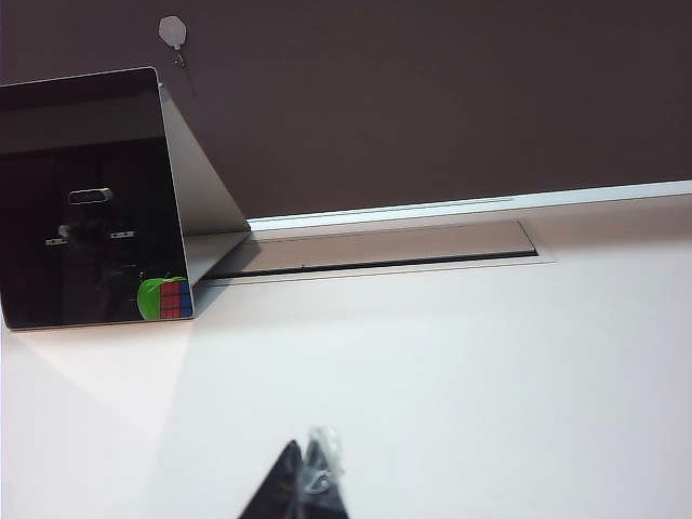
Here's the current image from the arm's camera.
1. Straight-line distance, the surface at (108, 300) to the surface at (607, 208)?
about 22.4 inches
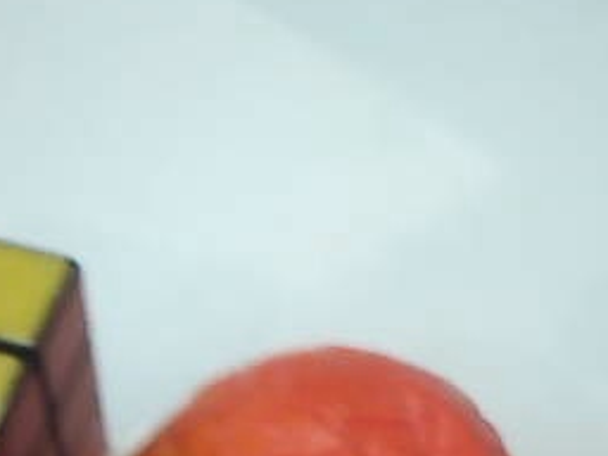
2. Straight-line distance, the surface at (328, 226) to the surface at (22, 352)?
about 4.2 inches
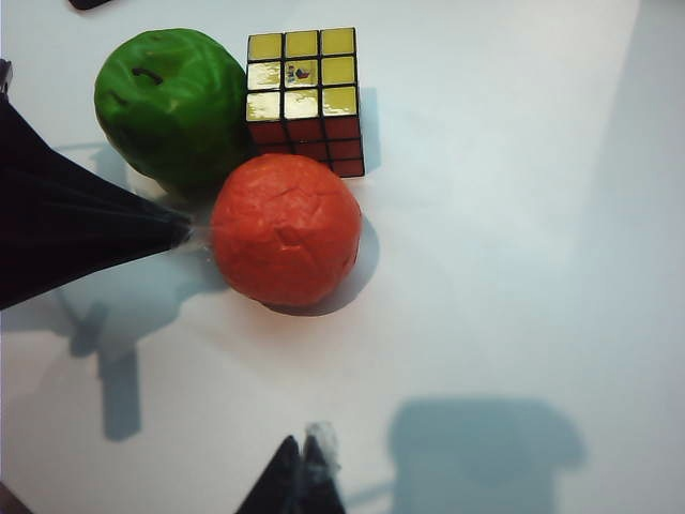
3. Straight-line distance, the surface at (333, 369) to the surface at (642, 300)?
about 6.4 inches
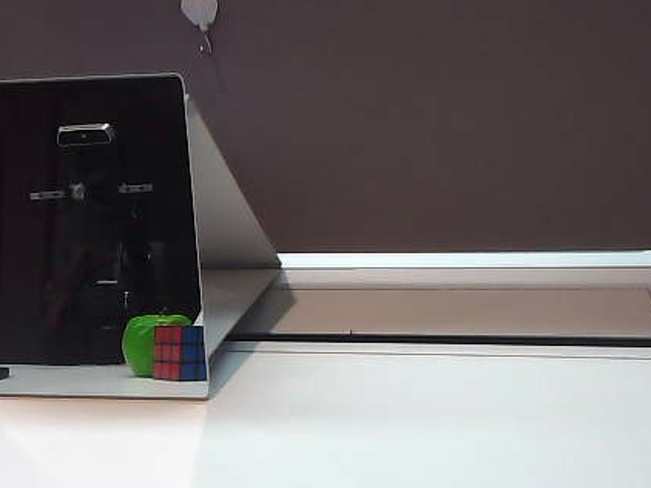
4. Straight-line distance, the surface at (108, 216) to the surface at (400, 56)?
about 10.5 inches
